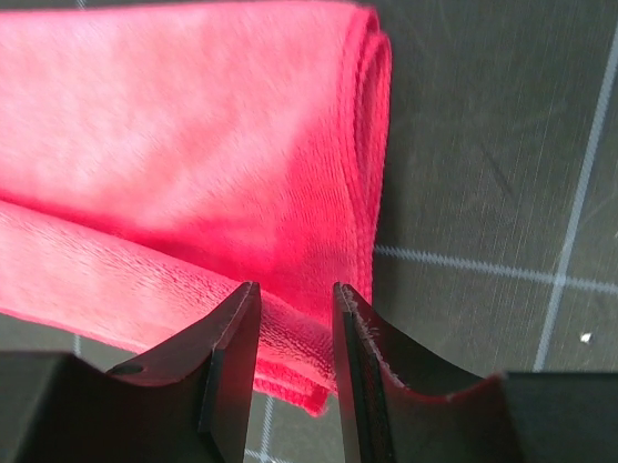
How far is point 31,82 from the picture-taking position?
0.187 meters

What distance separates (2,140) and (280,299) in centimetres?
15.1

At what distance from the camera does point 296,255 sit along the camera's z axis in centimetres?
16.7

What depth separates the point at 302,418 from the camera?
19.3 centimetres

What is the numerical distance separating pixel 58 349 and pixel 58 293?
58 mm

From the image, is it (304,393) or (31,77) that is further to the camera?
(31,77)

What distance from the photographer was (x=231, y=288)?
0.531 ft

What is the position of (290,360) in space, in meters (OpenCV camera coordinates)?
(-0.007, 0.046, 0.155)

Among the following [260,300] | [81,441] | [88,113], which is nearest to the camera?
[81,441]

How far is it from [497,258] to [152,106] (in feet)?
0.478

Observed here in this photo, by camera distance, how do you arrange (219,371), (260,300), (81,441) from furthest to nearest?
(260,300)
(219,371)
(81,441)

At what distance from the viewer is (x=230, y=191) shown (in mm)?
170

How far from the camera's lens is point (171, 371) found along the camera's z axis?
7.1 centimetres

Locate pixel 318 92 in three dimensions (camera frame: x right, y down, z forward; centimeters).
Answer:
(0.3, -4.6, 14.7)

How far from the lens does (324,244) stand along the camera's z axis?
0.532ft

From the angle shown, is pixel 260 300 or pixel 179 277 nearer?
pixel 260 300

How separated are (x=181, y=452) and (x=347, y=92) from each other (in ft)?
0.382

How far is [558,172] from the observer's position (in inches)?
6.03

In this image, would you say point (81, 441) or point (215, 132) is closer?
point (81, 441)

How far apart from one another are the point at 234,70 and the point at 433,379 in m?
0.129

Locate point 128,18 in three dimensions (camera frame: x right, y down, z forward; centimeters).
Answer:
(-7.1, -8.3, 17.0)

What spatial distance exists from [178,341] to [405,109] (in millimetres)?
119

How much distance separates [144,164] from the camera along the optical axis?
0.179 metres
